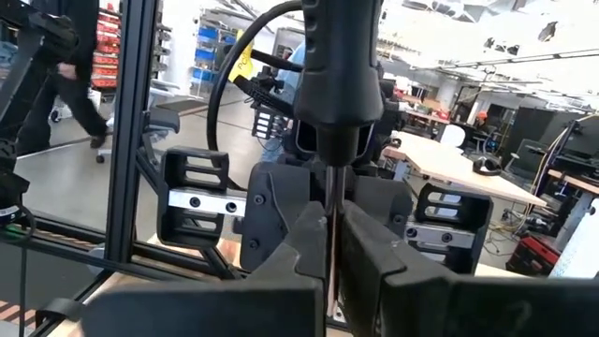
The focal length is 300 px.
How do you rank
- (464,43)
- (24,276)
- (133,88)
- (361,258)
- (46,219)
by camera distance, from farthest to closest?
(464,43)
(46,219)
(24,276)
(133,88)
(361,258)

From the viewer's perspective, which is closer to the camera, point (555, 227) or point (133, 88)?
point (133, 88)

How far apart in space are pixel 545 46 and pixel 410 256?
228.69 inches

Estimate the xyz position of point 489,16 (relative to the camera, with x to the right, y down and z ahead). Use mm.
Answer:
(2922, -2277, 4580)

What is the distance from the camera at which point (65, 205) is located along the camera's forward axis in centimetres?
195.2

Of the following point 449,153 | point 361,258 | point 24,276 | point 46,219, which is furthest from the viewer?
point 449,153

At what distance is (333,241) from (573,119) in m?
4.440

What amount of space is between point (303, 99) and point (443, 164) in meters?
2.219

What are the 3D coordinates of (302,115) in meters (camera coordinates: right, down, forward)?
(0.001, -0.014, 0.087)

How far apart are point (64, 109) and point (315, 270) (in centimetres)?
423.2

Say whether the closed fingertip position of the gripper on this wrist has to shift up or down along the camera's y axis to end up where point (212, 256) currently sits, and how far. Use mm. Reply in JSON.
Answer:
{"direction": "down", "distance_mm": 137}

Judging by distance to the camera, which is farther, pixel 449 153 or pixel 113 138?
pixel 449 153

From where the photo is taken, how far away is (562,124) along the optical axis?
3.448 metres

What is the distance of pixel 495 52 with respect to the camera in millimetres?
4637

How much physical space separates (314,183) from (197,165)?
0.226ft

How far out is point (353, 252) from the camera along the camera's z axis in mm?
79

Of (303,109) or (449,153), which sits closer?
(303,109)

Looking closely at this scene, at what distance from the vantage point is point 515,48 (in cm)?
451.2

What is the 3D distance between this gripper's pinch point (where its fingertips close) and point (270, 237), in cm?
5.9

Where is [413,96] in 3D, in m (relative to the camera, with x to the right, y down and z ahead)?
(1.893, -1.138, 4.981)

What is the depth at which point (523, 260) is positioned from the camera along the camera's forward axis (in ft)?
7.770

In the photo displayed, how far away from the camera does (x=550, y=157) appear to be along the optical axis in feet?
10.636

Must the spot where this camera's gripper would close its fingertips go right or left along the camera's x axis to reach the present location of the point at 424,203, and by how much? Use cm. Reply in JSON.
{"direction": "right", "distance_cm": 6.4}

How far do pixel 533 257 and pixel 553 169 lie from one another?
4.675ft

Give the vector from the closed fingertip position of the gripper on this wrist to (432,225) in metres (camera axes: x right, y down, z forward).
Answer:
(0.069, 0.016, 0.070)

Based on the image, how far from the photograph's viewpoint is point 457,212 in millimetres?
178

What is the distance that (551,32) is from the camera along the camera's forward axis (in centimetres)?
427.3
